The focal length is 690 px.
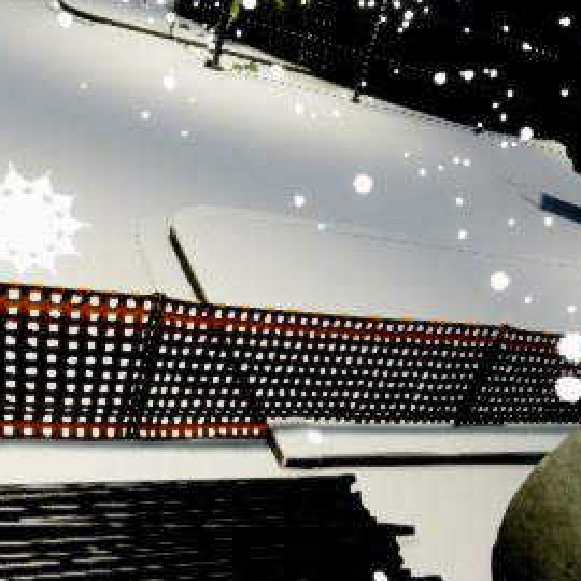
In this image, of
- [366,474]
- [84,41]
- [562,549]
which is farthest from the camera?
[84,41]

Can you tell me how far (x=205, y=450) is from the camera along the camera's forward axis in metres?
5.23

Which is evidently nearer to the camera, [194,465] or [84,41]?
[194,465]

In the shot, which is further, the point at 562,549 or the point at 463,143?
the point at 463,143

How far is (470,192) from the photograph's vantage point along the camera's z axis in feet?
55.0

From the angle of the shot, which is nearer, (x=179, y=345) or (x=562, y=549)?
(x=562, y=549)

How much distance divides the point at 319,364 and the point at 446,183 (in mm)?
12412

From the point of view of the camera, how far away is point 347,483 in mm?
5205

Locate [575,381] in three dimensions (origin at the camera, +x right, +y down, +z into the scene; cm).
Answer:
(175, 58, 414)

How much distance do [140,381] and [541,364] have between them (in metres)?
3.63

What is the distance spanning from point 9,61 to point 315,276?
10138 millimetres

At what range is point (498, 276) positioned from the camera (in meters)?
6.01

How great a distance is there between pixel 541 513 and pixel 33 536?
2979 millimetres

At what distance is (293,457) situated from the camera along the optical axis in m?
5.22

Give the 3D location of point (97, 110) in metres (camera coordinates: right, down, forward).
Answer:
(-3.66, -3.32, 13.73)

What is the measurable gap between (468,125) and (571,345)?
946 inches

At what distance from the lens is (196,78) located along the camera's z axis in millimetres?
19606

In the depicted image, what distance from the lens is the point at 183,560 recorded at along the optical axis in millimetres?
3972

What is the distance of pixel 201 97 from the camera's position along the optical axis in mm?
17533

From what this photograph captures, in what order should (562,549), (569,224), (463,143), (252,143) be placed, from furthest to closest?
(463,143)
(569,224)
(252,143)
(562,549)

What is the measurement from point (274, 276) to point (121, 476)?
12.9 feet

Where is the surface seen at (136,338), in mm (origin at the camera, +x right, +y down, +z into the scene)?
(-1038, 354, 4674)

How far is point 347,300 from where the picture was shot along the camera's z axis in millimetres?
8244
